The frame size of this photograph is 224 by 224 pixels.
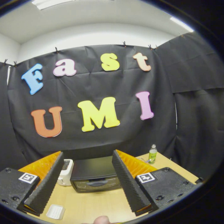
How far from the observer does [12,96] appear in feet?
2.264

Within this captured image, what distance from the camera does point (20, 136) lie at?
683 mm

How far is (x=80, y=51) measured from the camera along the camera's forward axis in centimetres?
94.9

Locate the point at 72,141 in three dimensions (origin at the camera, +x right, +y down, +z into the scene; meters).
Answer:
(-0.339, 0.298, 0.819)

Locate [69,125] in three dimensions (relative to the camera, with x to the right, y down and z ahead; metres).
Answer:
(-0.370, 0.135, 0.841)

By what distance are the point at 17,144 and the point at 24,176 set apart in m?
1.093

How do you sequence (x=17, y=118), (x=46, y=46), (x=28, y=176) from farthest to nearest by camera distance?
(x=46, y=46) > (x=17, y=118) > (x=28, y=176)

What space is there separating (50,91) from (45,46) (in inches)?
34.29

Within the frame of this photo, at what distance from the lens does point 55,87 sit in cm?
85.9

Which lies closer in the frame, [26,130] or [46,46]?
[26,130]

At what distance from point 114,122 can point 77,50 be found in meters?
1.016

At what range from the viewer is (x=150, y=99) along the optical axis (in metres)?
1.046

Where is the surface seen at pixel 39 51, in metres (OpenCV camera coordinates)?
(-0.899, -0.994, 0.880)

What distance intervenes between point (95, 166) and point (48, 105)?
746 millimetres

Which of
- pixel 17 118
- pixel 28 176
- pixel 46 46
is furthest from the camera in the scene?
pixel 46 46

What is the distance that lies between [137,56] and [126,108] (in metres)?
0.773

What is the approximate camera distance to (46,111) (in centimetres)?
80.6

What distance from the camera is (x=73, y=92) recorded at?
0.891 metres

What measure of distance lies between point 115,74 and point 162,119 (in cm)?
75.4

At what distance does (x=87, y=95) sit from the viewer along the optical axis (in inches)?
36.13

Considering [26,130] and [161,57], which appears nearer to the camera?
[26,130]

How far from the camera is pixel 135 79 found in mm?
1038

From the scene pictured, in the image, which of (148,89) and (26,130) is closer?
(26,130)
